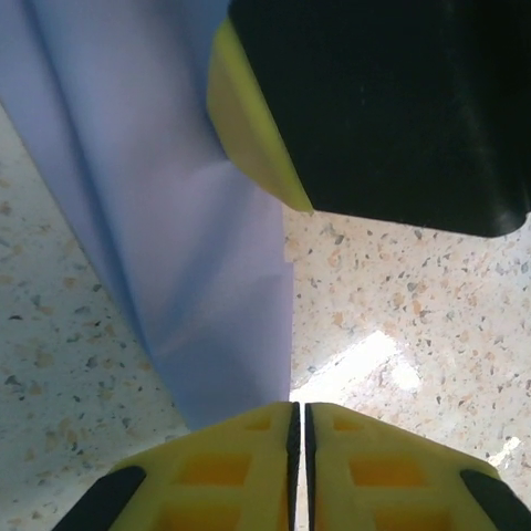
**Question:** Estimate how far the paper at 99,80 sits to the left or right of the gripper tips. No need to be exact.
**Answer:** Left by 5cm

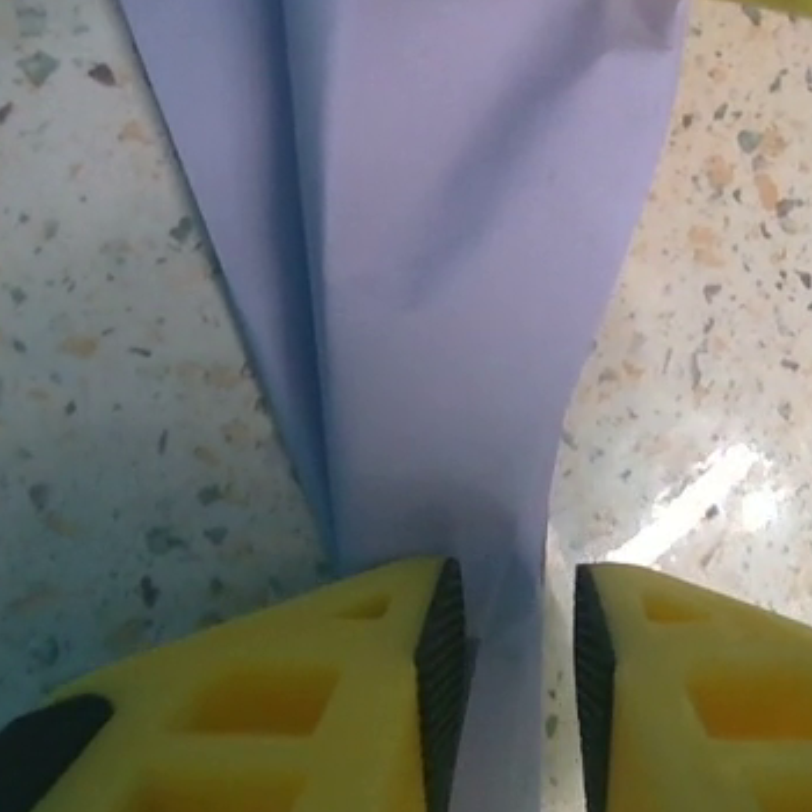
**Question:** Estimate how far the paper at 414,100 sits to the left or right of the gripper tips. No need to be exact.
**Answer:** Left by 1cm

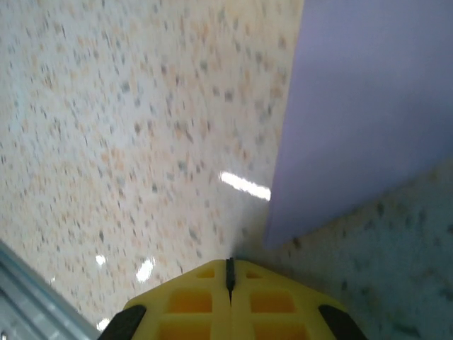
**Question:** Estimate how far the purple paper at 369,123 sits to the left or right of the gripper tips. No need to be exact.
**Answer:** Right by 3cm

